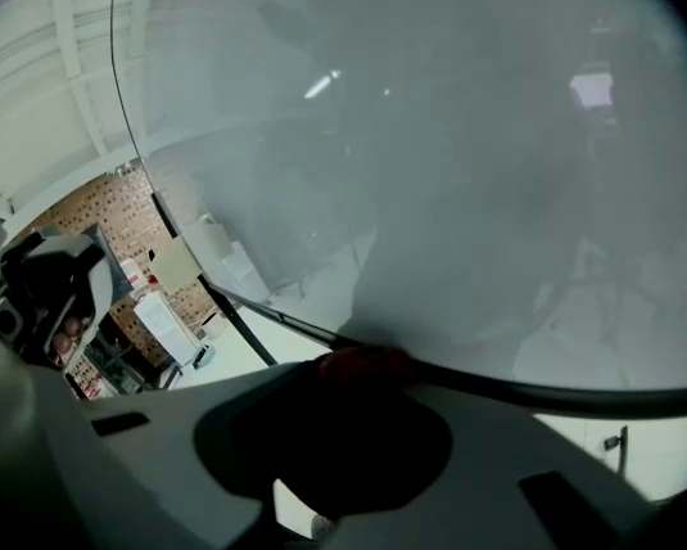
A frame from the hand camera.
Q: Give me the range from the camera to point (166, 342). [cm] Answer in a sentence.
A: From the lens, point (166, 342) is about 152.0 centimeters away.
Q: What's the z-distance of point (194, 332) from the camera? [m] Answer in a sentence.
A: The distance from the camera to point (194, 332) is 2.052 meters.
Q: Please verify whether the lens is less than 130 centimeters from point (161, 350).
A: no
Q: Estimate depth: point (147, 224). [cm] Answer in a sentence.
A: Point (147, 224) lies at roughly 158.0 centimeters from the camera.
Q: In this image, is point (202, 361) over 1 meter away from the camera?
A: yes
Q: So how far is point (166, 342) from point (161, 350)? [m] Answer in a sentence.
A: Measured point to point, point (166, 342) and point (161, 350) are 0.421 meters apart.
